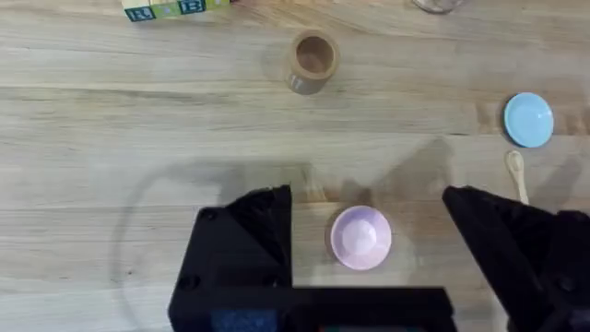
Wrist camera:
Prompt: What gripper opening do I need for the pink plate at (x=361, y=230)?
Response: Approx. 8 cm

Prompt: Out of the brown container and the wooden spoon, which one is the farther away?
Response: The wooden spoon

Prompt: From this photo, how wide is the brown container?
Response: Approx. 6 cm

